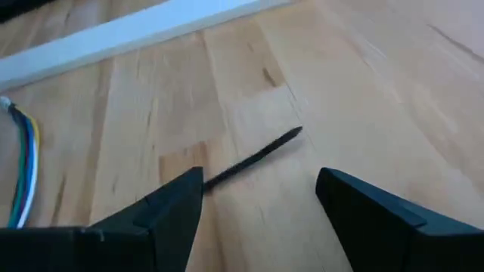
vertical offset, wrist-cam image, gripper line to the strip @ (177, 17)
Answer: Up 8.0 cm.
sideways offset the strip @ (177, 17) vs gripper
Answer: Left 7.1 cm.
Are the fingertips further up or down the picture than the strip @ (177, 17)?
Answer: Down.
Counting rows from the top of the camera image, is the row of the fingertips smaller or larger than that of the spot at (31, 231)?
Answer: Smaller.
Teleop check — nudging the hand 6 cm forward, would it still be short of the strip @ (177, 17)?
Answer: Yes.
